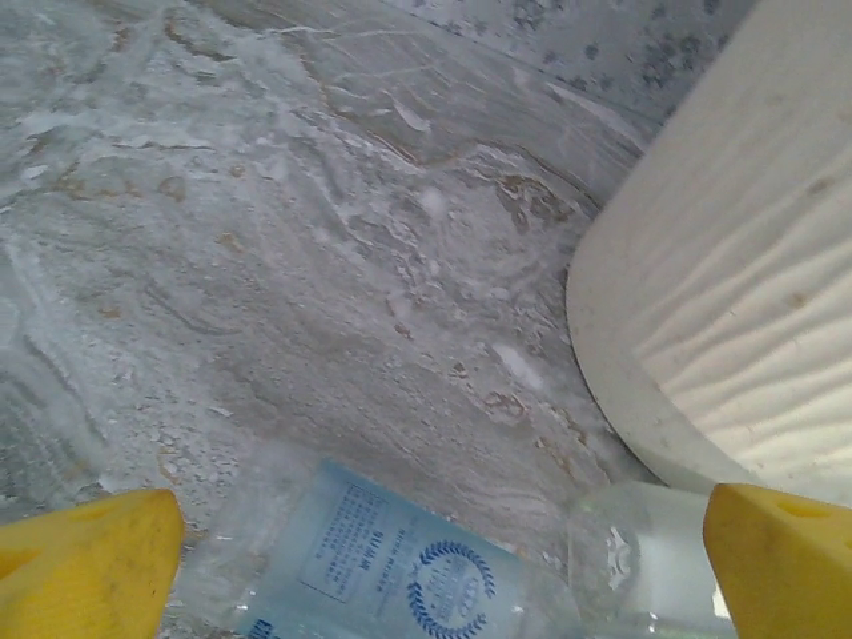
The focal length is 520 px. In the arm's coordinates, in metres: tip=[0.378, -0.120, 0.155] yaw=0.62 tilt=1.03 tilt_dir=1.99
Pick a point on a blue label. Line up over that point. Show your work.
Blue label: pixel (365, 565)
Where the gripper would land: (356, 564)
Gap right in the image ≈ 0.003 m
Gap up in the image ≈ 0.000 m
Image right, in the arm's axes = (cos(yaw), sin(yaw)) = (cos(0.62), sin(0.62)) = (0.814, 0.581)
Image up, in the arm's axes = (-sin(yaw), cos(yaw)) = (-0.581, 0.814)
Move = gap right × image right + gap up × image up = 0.003 × (0.814, 0.581) + 0.000 × (-0.581, 0.814) = (0.002, 0.002) m
New position = tip + move = (0.378, -0.120) + (0.002, 0.002) = (0.380, -0.118) m
Distance to move = √(0.002² + 0.002²) = 0.003 m
Lined up to begin with (within 0.02 m)? 0.003 < 0.02, so yes
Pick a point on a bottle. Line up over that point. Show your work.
Bottle: pixel (312, 551)
Where the gripper would land: (356, 564)
Gap right in the image ≈ -0.013 m
Gap up in the image ≈ 0.003 m
Image right, in the arm's axes = (cos(yaw), sin(yaw)) = (cos(0.62), sin(0.62)) = (0.814, 0.581)
Image up, in the arm's axes = (-sin(yaw), cos(yaw)) = (-0.581, 0.814)
Move = gap right × image right + gap up × image up = -0.013 × (0.814, 0.581) + 0.003 × (-0.581, 0.814) = (-0.012, -0.005) m
New position = tip + move = (0.378, -0.120) + (-0.012, -0.005) = (0.366, -0.125) m
Distance to move = √((-0.012)² + (-0.005)²) = 0.013 m
Lined up to begin with (within 0.02 m)? 0.013 < 0.02, so yes
